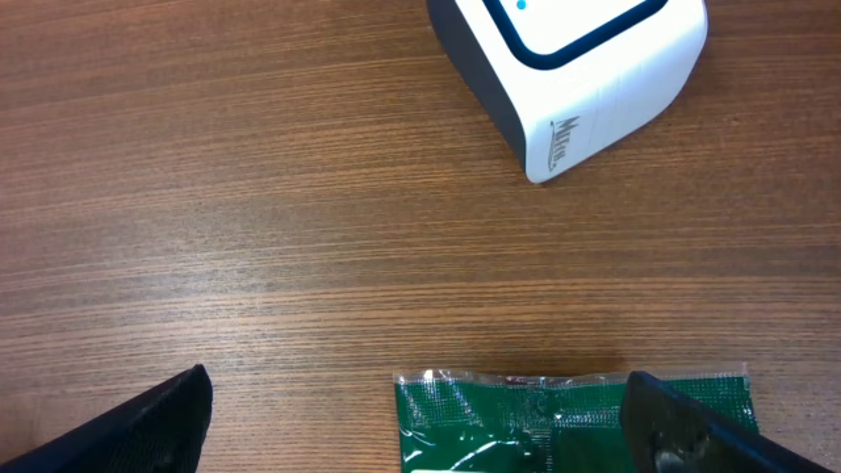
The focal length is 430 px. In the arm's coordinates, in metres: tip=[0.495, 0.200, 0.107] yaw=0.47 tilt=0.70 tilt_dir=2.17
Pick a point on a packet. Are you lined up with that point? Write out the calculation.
Packet: pixel (486, 422)
Spot straight below the gripper: (442, 371)
Gap right in the picture ≈ 0.020 m
Gap up in the picture ≈ -0.021 m
Picture right, in the arm's axes = (cos(yaw), sin(yaw)) = (cos(0.47), sin(0.47)) = (0.892, 0.453)
Picture up, in the arm's axes = (-sin(yaw), cos(yaw)) = (-0.453, 0.892)
Move = gap right × picture right + gap up × picture up = 0.020 × (0.892, 0.453) + (-0.021) × (-0.453, 0.892) = (0.027, -0.010) m
New position = tip + move = (0.495, 0.200) + (0.027, -0.010) = (0.522, 0.190) m
Distance to move = √(0.027² + (-0.010)²) = 0.029 m
Lined up (within 0.02 m)? 0.029 ≥ 0.02, so no
